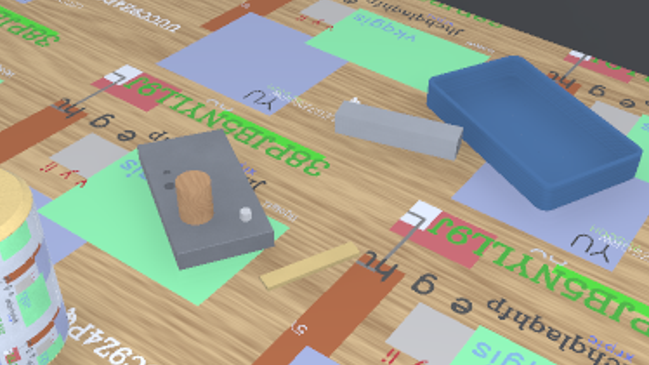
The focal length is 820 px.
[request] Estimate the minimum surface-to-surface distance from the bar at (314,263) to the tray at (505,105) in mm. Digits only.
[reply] 146
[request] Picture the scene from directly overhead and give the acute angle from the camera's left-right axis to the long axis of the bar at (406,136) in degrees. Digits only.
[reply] 21
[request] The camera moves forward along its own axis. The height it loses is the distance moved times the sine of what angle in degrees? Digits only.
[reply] 39
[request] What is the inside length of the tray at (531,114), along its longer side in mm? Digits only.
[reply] 162
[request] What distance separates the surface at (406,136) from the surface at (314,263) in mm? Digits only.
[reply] 155
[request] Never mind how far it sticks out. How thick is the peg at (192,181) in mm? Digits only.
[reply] 23
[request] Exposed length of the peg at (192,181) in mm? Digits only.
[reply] 29
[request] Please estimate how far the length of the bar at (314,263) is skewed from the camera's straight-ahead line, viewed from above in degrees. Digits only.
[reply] 61
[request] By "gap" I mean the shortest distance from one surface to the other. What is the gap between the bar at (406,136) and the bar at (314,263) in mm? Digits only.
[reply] 124
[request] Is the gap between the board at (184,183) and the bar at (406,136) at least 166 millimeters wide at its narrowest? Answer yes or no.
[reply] No
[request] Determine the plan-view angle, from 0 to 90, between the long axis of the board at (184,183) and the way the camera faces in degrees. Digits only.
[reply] 21
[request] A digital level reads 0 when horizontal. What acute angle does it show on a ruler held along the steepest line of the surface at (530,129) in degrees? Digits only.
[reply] 0
